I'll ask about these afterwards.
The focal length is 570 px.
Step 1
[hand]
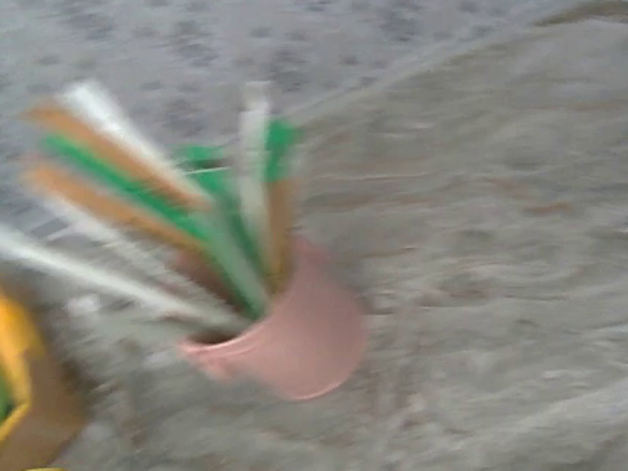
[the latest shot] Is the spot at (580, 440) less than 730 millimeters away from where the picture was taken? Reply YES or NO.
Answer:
YES
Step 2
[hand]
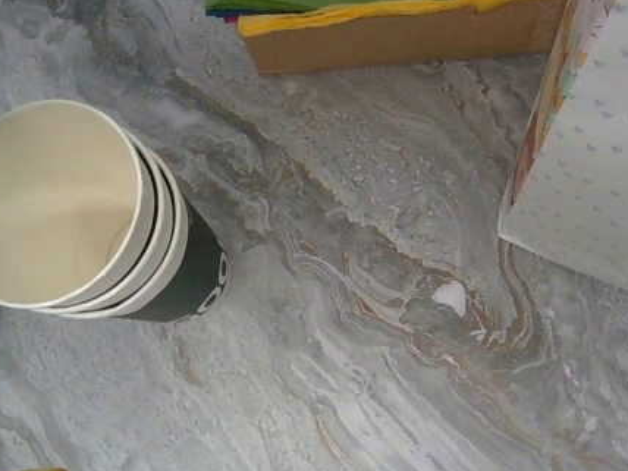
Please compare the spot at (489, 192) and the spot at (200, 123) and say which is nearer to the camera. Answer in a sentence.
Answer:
Looking at the spot at (489, 192) and the spot at (200, 123), the camera sits closer to the spot at (489, 192).
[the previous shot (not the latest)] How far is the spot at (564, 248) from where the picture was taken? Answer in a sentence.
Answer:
From the lens, the spot at (564, 248) is about 381 millimeters away.
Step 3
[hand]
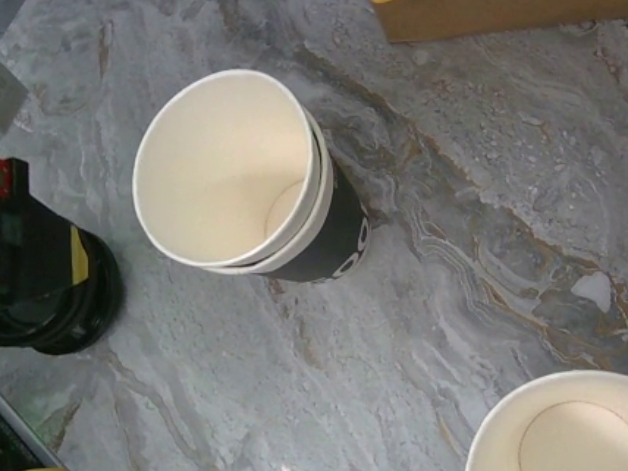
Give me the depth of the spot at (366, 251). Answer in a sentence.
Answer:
In this image, the depth of the spot at (366, 251) is roughly 352 millimeters.
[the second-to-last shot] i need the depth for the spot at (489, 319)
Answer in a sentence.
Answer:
The camera is separated from the spot at (489, 319) by 329 millimeters.
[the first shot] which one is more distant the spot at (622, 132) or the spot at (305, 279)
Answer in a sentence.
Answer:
Given the spot at (622, 132) and the spot at (305, 279), the farther one from the lens is the spot at (622, 132).
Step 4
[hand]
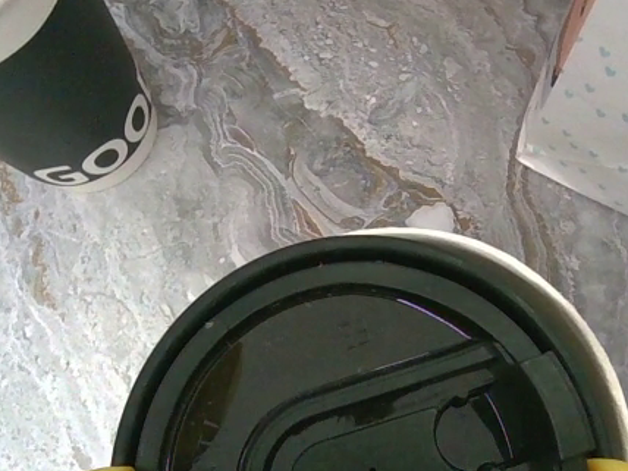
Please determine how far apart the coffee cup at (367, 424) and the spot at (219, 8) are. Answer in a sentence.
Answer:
In the real scene, the coffee cup at (367, 424) and the spot at (219, 8) are separated by 247 millimeters, point to point.
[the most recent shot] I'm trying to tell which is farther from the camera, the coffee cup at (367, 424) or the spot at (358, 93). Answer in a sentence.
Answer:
Of the coffee cup at (367, 424) and the spot at (358, 93), the more distant from the viewpoint is the spot at (358, 93).
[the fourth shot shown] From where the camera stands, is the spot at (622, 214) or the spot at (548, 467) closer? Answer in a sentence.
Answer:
Out of the spot at (622, 214) and the spot at (548, 467), closest to the camera is the spot at (548, 467).
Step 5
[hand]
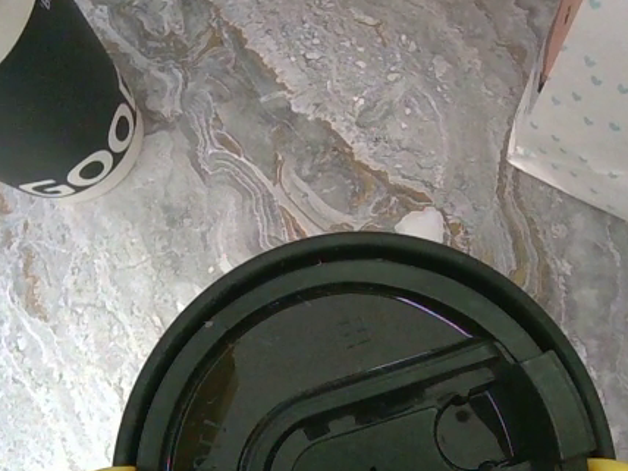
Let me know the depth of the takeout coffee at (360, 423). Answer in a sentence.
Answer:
The depth of the takeout coffee at (360, 423) is 91 millimeters.
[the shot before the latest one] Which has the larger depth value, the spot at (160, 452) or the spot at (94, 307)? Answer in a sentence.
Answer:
Out of the spot at (160, 452) and the spot at (94, 307), the one further from the camera is the spot at (94, 307).
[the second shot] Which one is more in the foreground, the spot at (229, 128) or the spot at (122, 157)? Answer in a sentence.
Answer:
Of the spot at (229, 128) and the spot at (122, 157), the shallower in depth is the spot at (122, 157).
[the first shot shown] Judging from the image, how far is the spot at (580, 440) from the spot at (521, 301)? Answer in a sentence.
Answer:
The vector from the spot at (580, 440) to the spot at (521, 301) has a length of 97 millimeters.
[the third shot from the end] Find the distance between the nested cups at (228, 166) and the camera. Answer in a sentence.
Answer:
The camera is separated from the nested cups at (228, 166) by 314 millimeters.
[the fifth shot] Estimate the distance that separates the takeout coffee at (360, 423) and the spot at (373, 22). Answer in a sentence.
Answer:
The takeout coffee at (360, 423) and the spot at (373, 22) are 218 millimeters apart.
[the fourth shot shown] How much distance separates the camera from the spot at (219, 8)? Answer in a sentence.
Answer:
Measured from the camera, the spot at (219, 8) is 289 millimeters away.
